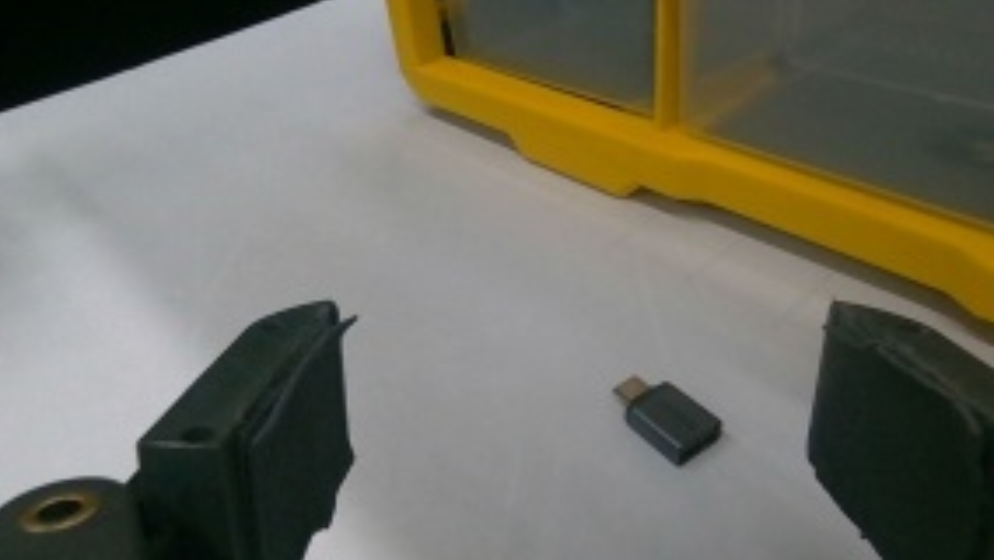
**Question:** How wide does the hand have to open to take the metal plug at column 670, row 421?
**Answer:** My estimate is 1.4 cm.

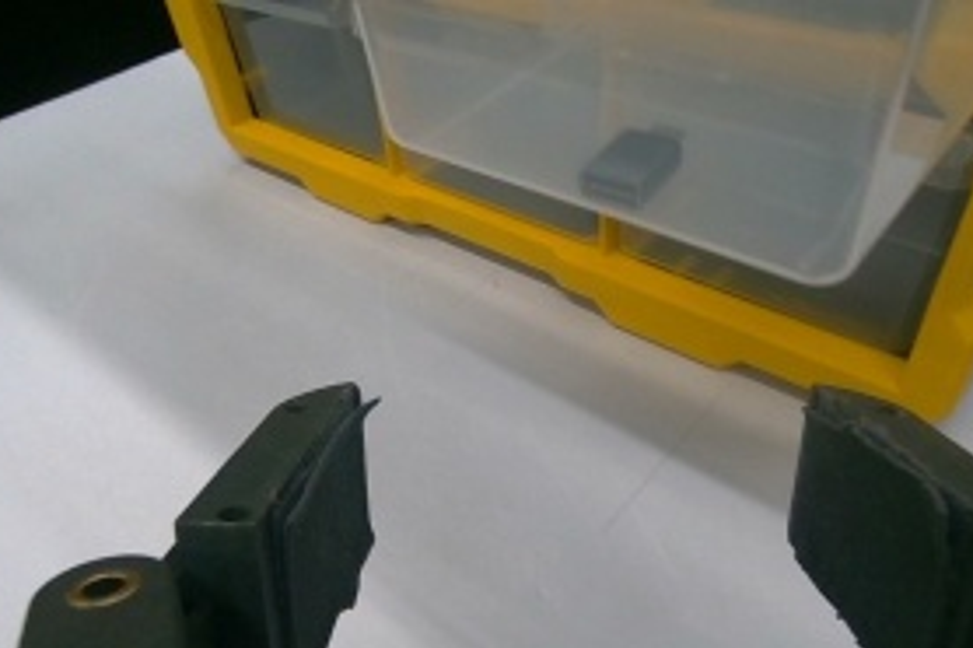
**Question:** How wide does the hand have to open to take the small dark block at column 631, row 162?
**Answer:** My estimate is 1.8 cm.

